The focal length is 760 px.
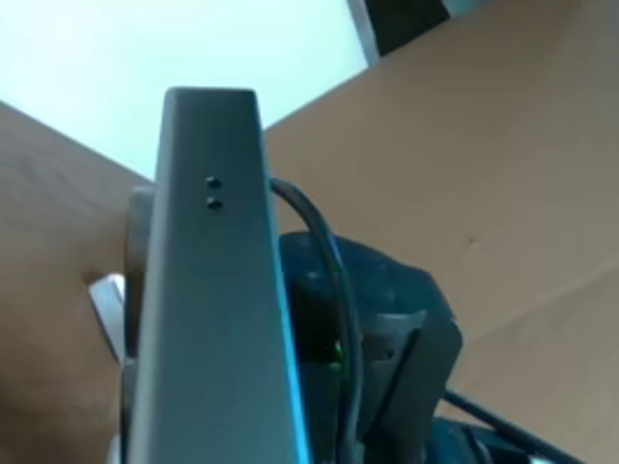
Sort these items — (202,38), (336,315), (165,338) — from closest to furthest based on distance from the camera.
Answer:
(165,338), (336,315), (202,38)

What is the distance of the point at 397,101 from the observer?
3.507ft

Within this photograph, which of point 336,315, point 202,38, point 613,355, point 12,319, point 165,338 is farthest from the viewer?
point 613,355

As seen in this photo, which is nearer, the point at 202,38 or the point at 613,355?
the point at 202,38

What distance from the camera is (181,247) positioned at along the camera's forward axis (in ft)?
0.310

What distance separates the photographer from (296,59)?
3.359 feet

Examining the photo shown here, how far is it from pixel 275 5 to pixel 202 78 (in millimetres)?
126

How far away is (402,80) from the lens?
1075 mm

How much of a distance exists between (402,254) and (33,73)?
0.517 metres

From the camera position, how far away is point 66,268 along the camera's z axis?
714 millimetres

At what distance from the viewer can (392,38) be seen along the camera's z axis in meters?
1.097

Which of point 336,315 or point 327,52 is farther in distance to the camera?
point 327,52

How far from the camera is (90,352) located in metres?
0.670

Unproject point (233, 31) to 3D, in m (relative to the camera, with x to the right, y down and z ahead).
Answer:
(-0.090, -0.228, 0.883)

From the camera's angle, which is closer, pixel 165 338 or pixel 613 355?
pixel 165 338

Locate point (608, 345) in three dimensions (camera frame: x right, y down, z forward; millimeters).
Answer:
(356, 139, 962)

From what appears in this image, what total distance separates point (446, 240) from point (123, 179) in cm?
44.2

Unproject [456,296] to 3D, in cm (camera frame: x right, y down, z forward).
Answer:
(18.3, 8.4, 100.5)

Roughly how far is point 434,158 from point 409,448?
807 mm

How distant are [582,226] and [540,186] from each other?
0.071 meters

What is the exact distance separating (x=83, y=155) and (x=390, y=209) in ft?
1.336

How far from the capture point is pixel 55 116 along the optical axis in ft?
2.775

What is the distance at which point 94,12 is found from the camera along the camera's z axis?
0.725m
